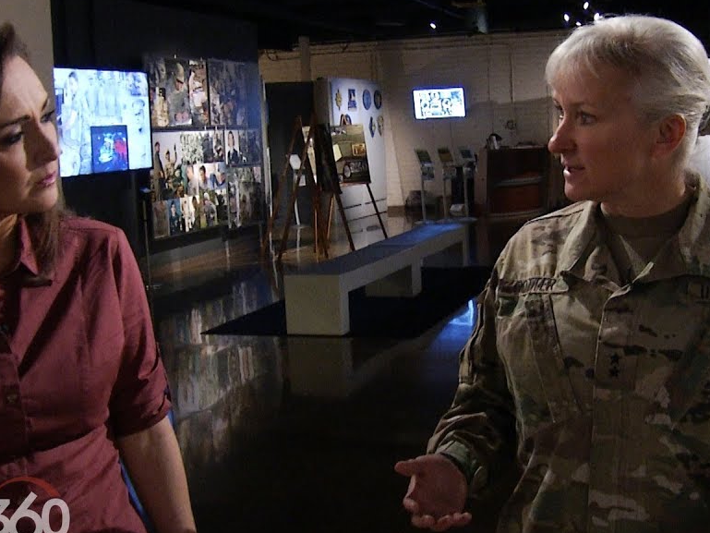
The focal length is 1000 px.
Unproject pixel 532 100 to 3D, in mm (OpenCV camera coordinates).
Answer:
(3940, -3695, 22115)

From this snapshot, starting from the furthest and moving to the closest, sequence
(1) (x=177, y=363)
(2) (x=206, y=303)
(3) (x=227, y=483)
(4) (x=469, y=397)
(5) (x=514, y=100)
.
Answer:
(5) (x=514, y=100), (2) (x=206, y=303), (1) (x=177, y=363), (3) (x=227, y=483), (4) (x=469, y=397)

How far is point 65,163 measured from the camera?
1057 cm

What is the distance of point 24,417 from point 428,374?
5.67 meters

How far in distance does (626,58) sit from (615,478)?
0.65 metres

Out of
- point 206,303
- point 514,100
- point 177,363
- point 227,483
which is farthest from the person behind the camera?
point 514,100

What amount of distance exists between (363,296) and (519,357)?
9053 mm

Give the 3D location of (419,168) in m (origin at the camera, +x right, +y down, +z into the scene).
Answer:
(1.50, -2.27, 23.24)

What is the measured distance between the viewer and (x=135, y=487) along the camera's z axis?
1.74m

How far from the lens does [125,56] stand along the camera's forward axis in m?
12.7

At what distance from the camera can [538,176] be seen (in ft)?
62.6

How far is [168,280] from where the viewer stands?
482 inches

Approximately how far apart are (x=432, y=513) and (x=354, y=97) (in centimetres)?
1913

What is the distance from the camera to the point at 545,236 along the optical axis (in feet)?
5.67

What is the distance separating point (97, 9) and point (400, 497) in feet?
29.7

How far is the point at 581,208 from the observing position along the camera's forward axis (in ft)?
5.72

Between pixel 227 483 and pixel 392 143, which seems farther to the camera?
pixel 392 143

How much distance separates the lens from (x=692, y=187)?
168 cm

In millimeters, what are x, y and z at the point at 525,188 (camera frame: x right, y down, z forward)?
(3252, -1477, 18949)

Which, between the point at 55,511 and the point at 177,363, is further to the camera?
the point at 177,363

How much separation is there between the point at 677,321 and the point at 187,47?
13.2 meters

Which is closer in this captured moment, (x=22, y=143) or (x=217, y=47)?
(x=22, y=143)

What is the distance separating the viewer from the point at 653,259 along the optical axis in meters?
1.59
